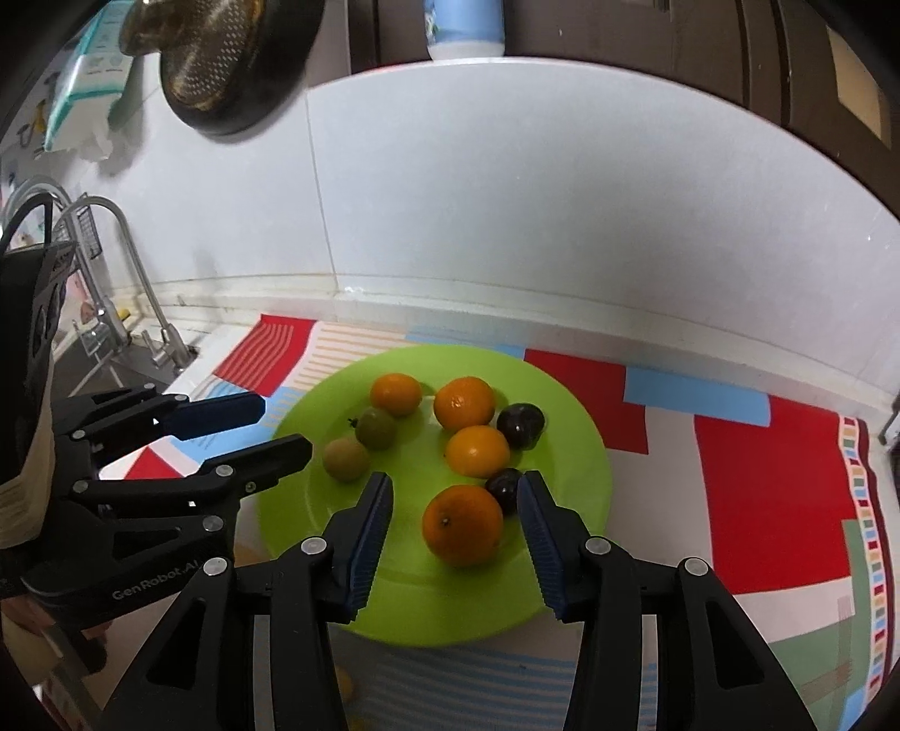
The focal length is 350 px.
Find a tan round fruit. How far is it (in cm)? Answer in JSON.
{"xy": [345, 460], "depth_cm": 20.1}
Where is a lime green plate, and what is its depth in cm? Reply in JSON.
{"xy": [450, 596], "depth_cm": 14.8}
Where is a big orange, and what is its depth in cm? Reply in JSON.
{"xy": [463, 526], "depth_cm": 14.9}
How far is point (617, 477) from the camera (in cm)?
20.6
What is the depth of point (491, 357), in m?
0.267
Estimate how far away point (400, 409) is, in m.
0.233
